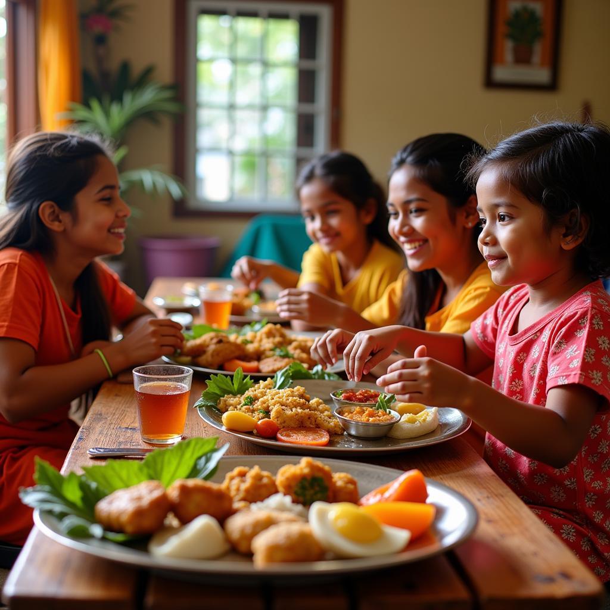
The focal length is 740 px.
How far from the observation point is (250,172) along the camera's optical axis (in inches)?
257

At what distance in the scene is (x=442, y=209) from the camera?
2076 mm

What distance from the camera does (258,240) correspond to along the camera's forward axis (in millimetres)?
6016

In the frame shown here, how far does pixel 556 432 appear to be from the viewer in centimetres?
115

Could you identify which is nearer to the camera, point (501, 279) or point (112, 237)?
point (501, 279)

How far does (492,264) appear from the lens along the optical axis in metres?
1.43

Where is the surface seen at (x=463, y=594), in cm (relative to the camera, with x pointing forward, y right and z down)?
(73, 16, 29)

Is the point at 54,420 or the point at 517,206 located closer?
the point at 517,206

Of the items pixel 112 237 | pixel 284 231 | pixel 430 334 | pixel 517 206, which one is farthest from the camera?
pixel 284 231

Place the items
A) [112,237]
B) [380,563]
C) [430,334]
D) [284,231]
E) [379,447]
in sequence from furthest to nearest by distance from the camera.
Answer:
[284,231] → [112,237] → [430,334] → [379,447] → [380,563]

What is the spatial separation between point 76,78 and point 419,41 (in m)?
2.85

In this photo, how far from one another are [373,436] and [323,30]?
5.61 meters

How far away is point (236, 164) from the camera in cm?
649

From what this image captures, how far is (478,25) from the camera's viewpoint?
637cm

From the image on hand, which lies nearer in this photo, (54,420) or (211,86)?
(54,420)

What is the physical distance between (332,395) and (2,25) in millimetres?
4787

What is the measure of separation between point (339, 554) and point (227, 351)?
1002 millimetres

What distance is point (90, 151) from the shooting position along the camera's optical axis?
1993mm

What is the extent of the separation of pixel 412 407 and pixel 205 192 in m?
5.39

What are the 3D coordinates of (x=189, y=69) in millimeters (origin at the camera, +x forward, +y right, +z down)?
(6129, -954, -1939)

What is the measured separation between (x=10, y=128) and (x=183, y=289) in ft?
9.37

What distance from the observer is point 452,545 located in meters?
0.77

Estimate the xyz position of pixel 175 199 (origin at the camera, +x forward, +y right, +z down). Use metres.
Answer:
(6.28, -1.09, -0.89)
